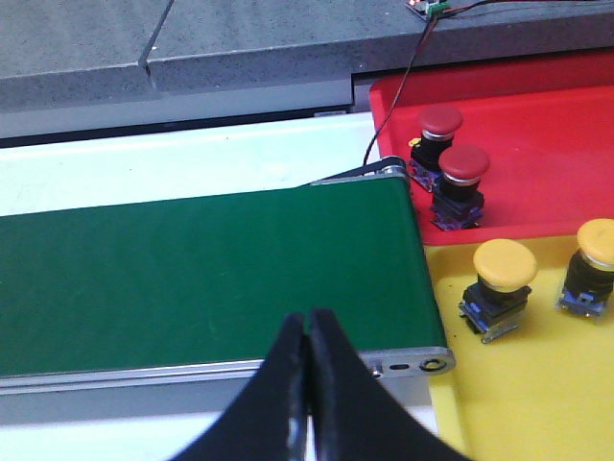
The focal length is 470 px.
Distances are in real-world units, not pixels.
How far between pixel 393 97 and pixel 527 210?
20.0 cm

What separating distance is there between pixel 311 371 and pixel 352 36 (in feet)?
1.497

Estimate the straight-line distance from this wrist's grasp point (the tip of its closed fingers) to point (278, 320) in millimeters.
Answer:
189

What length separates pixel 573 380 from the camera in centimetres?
31.3

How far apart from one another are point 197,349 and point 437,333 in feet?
0.487

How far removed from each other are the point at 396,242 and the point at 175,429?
20.4cm

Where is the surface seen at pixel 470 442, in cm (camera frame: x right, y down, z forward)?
(10.0, 13.8, 29.5)

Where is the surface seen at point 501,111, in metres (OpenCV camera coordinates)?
(0.209, -0.119, 0.518)

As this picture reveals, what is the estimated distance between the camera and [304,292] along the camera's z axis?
0.314m

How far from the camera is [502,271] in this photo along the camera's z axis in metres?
0.293

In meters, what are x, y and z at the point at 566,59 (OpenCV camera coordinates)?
(0.273, -0.171, 0.504)

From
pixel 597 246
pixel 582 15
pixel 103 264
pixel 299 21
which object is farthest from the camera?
pixel 299 21

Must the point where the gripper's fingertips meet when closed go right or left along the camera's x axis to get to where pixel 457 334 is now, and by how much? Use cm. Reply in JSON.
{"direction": "right", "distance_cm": 10.7}

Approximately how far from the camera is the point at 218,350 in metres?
0.294

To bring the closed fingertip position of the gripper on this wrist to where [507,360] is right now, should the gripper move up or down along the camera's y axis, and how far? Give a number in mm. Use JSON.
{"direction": "down", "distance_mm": 65}

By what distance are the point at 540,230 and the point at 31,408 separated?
1.338 ft

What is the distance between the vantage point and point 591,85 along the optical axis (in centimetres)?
52.3

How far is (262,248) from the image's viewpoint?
0.344m

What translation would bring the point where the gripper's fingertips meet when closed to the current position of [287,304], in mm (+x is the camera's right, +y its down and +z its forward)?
(-16, 24, 192)

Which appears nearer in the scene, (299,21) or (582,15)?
(582,15)

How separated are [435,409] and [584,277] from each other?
0.136m

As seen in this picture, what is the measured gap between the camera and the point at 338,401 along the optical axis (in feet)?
0.249

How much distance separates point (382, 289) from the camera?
306 mm

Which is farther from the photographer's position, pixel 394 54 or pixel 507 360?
pixel 394 54

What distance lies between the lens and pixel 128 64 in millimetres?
506

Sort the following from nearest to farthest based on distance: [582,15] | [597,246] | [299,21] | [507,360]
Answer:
1. [597,246]
2. [507,360]
3. [582,15]
4. [299,21]

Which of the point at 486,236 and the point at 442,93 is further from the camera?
the point at 442,93
